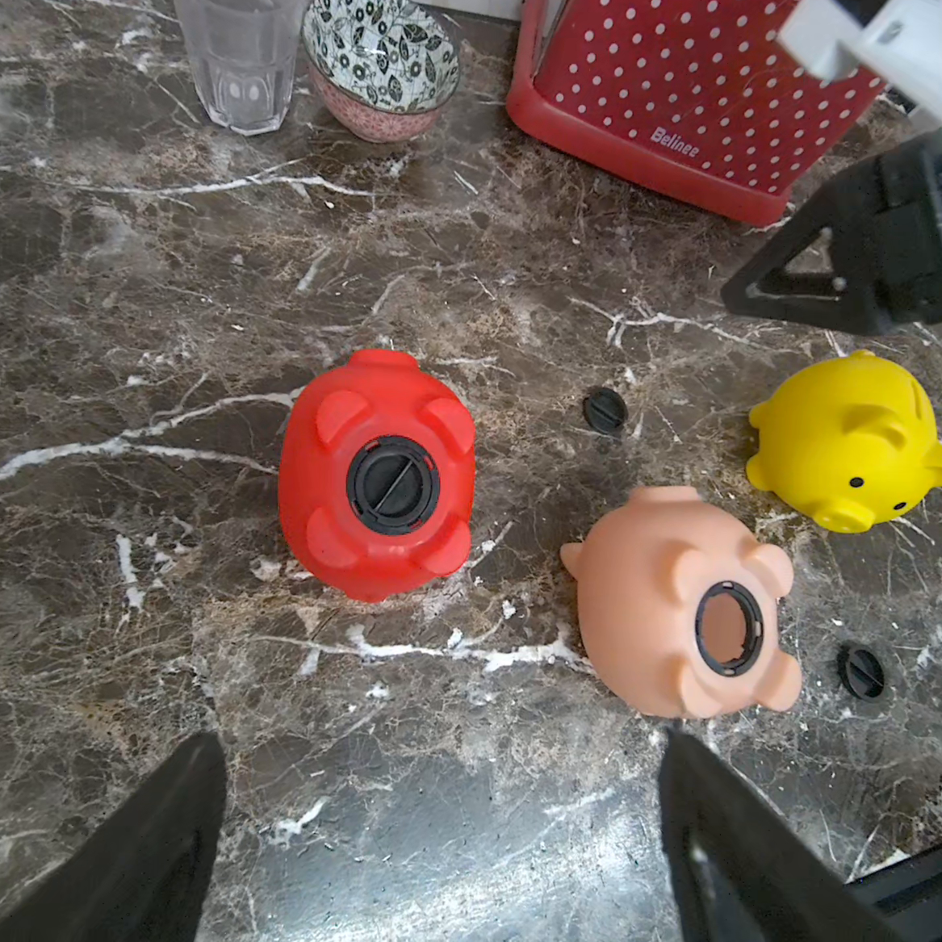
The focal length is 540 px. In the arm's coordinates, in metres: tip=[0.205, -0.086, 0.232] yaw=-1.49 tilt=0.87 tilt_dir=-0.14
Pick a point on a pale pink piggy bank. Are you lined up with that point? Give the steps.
Pale pink piggy bank: pixel (682, 587)
Spot straight below the gripper: (338, 711)
Gap right in the picture ~ 0.156 m
Gap up in the picture ~ 0.054 m
Picture right, in the arm's axes = (cos(yaw), sin(yaw)) = (cos(-1.49), sin(-1.49)) = (0.081, -0.997)
Picture up, in the arm's axes = (-sin(yaw), cos(yaw)) = (0.997, 0.081)
Move = gap right * picture right + gap up * picture up = 0.156 * (0.081, -0.997) + 0.054 * (0.997, 0.081) = (0.066, -0.151) m
Target = tip + move = (0.205, -0.086) + (0.066, -0.151) = (0.271, -0.237) m
Length of the move = sqrt(0.066**2 + (-0.151)**2) = 0.165 m
Lined up (within 0.02 m)? 0.165 >= 0.02, so no
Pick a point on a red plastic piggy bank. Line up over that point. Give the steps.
Red plastic piggy bank: pixel (375, 486)
Spot straight below the gripper: (338, 711)
Gap right in the picture ~ 0.003 m
Gap up in the picture ~ 0.092 m
Picture right, in the arm's axes = (cos(yaw), sin(yaw)) = (cos(-1.49), sin(-1.49)) = (0.081, -0.997)
Picture up, in the arm's axes = (-sin(yaw), cos(yaw)) = (0.997, 0.081)
Move = gap right * picture right + gap up * picture up = 0.003 * (0.081, -0.997) + 0.092 * (0.997, 0.081) = (0.092, 0.004) m
Target = tip + move = (0.205, -0.086) + (0.092, 0.004) = (0.297, -0.082) m
Length of the move = sqrt(0.092**2 + 0.004**2) = 0.092 m
Already lined up (within 0.02 m)? 0.092 >= 0.02, so no
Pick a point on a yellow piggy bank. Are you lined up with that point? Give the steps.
Yellow piggy bank: pixel (854, 459)
Spot straight below the gripper: (338, 711)
Gap right in the picture ~ 0.314 m
Gap up in the picture ~ 0.139 m
Picture right, in the arm's axes = (cos(yaw), sin(yaw)) = (cos(-1.49), sin(-1.49)) = (0.081, -0.997)
Picture up, in the arm's axes = (-sin(yaw), cos(yaw)) = (0.997, 0.081)
Move = gap right * picture right + gap up * picture up = 0.314 * (0.081, -0.997) + 0.139 * (0.997, 0.081) = (0.164, -0.302) m
Target = tip + move = (0.205, -0.086) + (0.164, -0.302) = (0.369, -0.388) m
Length of the move = sqrt(0.164**2 + (-0.302)**2) = 0.344 m
Lined up (within 0.02 m)? 0.344 >= 0.02, so no
